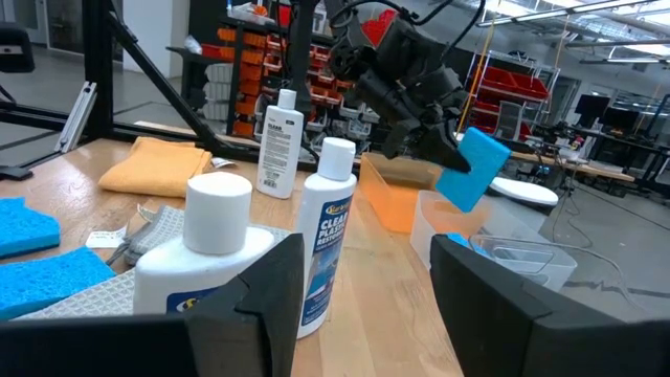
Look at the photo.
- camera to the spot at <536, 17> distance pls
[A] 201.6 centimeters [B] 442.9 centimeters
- [B] 442.9 centimeters
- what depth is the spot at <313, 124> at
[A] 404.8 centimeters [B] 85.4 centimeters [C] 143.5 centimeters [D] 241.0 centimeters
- [D] 241.0 centimeters
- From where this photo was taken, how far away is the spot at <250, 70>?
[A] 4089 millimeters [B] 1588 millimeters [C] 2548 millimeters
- [C] 2548 millimeters
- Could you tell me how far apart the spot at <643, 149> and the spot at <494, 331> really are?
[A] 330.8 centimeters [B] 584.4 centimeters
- [B] 584.4 centimeters
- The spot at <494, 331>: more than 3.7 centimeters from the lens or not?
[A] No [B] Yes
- [B] Yes
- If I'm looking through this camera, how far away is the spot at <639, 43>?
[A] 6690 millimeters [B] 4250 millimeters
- [B] 4250 millimeters
